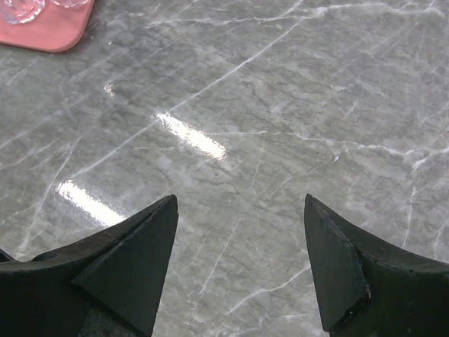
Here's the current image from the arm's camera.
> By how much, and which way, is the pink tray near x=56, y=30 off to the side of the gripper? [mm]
From here, 235 mm left.
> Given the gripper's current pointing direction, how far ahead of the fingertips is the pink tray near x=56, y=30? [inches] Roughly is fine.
About 11 in along the axis.
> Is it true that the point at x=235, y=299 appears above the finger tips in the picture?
No.
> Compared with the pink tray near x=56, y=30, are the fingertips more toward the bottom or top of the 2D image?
The fingertips are closer to the bottom edge than the pink tray near x=56, y=30.
